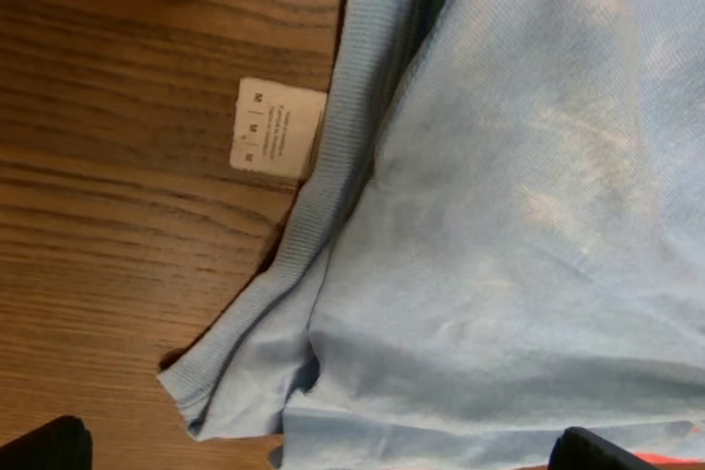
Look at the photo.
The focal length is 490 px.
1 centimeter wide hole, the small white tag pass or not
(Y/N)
N.
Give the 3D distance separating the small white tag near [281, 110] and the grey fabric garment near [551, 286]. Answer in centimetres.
12.0 centimeters.
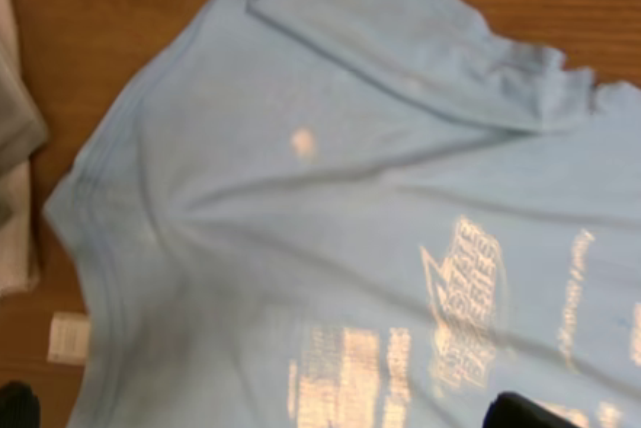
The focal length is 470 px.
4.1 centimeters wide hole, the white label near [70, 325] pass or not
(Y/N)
Y.
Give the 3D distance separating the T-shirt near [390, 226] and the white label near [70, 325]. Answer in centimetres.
20.9 centimeters.
